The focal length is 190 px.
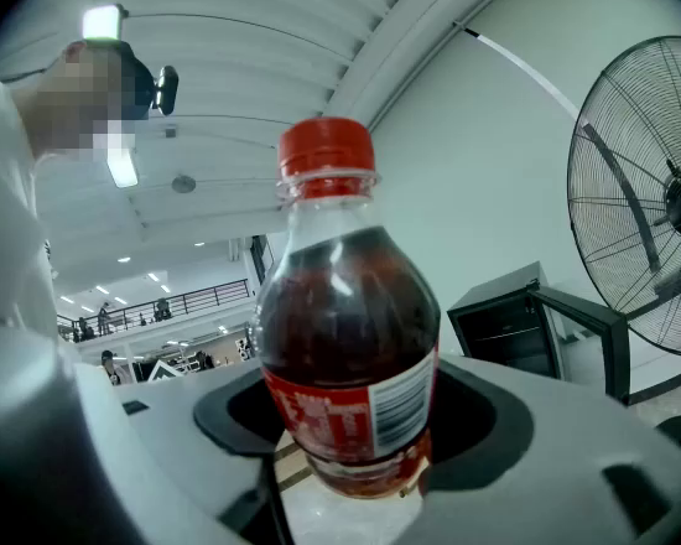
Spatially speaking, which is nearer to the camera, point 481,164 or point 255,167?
point 481,164

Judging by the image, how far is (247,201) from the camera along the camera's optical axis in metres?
2.215

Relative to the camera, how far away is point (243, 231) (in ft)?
7.992

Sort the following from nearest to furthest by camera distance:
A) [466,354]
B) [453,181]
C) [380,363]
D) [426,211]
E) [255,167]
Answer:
[380,363]
[466,354]
[453,181]
[426,211]
[255,167]

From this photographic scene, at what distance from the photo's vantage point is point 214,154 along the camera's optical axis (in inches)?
55.34

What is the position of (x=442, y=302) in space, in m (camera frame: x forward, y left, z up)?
(1.306, -0.779, -0.240)

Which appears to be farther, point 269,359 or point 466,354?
point 466,354

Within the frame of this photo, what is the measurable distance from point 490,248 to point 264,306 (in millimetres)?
1306

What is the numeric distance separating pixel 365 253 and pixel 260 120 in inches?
76.96

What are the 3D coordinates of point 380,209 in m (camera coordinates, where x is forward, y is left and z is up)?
(1.600, -0.360, 0.564)

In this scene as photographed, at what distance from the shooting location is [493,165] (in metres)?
0.800

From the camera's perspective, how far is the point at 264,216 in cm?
256.7

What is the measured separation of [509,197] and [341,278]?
4.192 ft

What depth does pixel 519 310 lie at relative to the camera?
0.536 m

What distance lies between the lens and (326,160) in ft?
0.196

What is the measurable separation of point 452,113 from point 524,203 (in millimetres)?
759

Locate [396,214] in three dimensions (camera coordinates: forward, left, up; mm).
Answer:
(1475, -470, 483)

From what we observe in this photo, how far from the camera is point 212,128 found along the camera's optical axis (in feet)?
3.788

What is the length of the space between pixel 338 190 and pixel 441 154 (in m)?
1.424

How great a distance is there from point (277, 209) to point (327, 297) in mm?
2929

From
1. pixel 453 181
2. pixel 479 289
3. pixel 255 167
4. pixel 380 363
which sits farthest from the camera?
pixel 255 167

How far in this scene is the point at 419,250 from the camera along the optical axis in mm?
1384

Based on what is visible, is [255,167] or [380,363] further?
[255,167]
